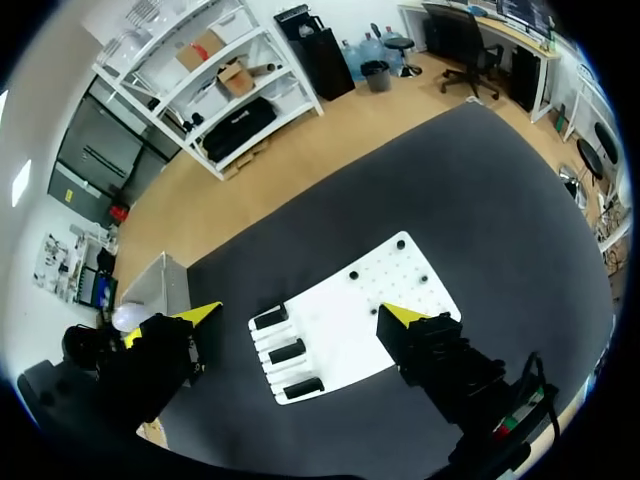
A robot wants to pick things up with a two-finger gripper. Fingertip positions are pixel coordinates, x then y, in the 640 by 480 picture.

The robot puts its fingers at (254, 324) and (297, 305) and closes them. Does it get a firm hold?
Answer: Yes

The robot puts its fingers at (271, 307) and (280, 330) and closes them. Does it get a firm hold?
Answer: Yes

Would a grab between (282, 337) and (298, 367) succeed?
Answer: Yes

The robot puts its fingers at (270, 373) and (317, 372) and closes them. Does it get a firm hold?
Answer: No

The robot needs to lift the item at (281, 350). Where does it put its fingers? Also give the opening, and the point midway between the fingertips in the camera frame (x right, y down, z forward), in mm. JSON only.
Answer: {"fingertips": [[287, 339], [298, 363]], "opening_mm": 43, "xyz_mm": [-23, 176, 279]}

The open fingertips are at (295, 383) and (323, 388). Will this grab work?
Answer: No

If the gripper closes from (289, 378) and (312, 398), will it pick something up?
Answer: Yes

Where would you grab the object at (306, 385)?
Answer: [[302, 373], [313, 398]]

